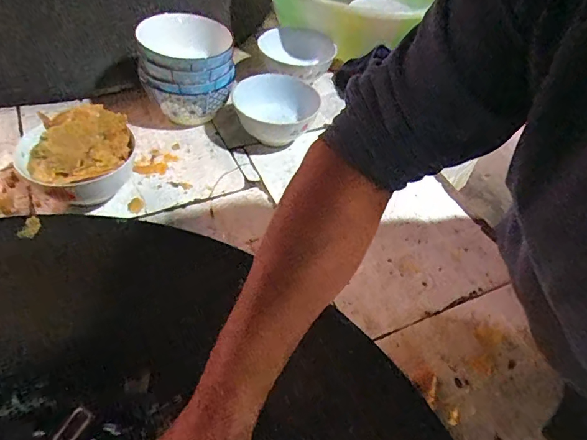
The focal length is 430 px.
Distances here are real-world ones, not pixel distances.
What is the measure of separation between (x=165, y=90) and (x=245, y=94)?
0.11 meters

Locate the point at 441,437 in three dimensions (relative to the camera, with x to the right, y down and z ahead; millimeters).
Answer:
(131, 193, 384)

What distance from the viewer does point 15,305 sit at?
0.47m

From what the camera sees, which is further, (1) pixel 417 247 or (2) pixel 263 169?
(2) pixel 263 169

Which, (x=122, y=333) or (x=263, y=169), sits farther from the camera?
(x=263, y=169)

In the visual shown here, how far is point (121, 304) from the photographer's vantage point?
51.0 centimetres

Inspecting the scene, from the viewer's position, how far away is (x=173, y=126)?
0.64m

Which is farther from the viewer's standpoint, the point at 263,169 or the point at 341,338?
the point at 263,169

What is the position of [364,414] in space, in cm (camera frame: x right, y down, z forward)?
(6.8, 18.6, 41.3)

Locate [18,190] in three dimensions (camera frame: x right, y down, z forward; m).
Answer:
(-0.333, -0.036, 0.524)

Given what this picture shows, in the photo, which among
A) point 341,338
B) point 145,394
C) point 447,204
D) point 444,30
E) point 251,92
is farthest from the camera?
point 251,92

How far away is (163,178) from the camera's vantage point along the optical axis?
562mm

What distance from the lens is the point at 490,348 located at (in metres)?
0.44

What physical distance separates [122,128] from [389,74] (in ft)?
1.14

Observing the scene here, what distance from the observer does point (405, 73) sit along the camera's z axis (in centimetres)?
29.7

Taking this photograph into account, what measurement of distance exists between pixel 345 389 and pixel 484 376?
135 mm

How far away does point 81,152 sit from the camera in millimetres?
494

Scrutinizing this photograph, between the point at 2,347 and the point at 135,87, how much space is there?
0.42 metres

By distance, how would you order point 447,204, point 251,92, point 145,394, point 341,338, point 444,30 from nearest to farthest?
point 444,30, point 341,338, point 145,394, point 447,204, point 251,92

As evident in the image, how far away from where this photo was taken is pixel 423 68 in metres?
0.29

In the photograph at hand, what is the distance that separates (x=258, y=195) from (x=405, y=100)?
29.2 cm

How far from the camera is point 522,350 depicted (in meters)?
0.44

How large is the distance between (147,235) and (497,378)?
0.40 metres
